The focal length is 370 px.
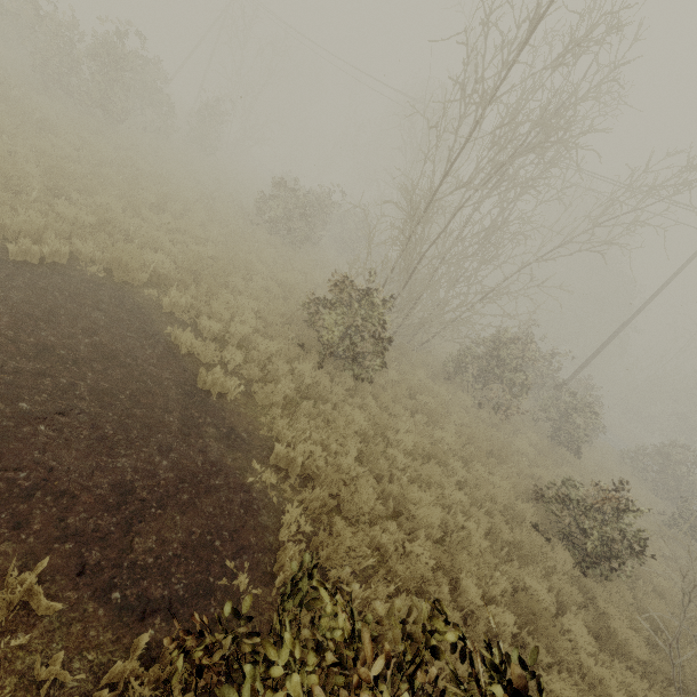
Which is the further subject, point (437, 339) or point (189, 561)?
point (437, 339)

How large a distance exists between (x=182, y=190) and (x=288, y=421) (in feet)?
38.7

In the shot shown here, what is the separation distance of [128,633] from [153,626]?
0.67 feet

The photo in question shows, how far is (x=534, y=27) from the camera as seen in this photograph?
6.24m

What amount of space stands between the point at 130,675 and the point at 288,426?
4.11 metres

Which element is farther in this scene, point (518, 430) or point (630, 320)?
point (630, 320)

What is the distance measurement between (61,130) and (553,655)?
18612 mm

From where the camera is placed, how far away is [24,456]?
12.6 feet

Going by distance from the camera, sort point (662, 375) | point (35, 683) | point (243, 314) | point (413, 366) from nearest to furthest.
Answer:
point (35, 683), point (243, 314), point (413, 366), point (662, 375)

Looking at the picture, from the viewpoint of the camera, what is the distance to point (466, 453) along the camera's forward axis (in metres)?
9.24

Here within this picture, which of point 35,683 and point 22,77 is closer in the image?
point 35,683

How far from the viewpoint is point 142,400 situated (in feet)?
17.5

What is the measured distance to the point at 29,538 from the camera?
329 cm

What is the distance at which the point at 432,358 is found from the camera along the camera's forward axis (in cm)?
1515

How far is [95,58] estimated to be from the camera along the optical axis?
14153mm

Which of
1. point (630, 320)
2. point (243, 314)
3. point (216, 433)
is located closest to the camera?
point (216, 433)

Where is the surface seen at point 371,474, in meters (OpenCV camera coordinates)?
(0.45, 2.40, 6.94)

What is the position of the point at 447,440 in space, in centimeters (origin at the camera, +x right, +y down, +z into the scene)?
(244, 226, 901)

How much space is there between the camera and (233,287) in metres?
10.2

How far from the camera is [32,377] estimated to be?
15.1 ft
